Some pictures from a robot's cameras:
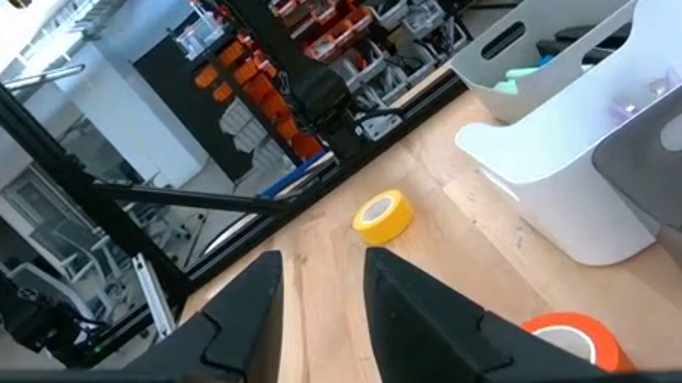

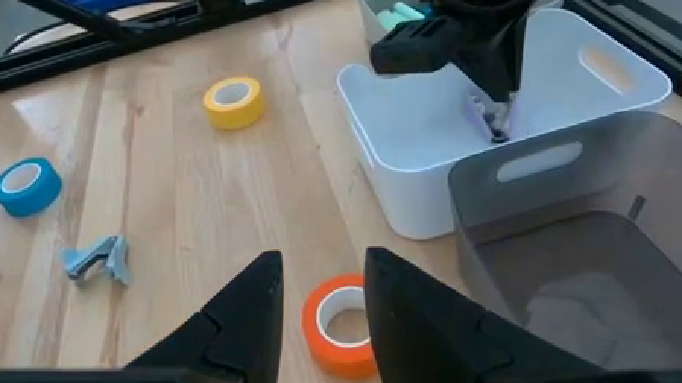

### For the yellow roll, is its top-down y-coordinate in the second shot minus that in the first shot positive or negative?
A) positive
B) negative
B)

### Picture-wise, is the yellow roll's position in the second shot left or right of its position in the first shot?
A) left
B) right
A)

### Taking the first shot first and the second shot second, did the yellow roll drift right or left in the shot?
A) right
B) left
B)

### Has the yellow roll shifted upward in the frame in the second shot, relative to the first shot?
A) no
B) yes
B)

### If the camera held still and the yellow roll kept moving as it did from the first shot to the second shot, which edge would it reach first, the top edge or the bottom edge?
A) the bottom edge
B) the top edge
B)

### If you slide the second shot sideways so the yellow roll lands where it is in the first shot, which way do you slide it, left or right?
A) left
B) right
B)

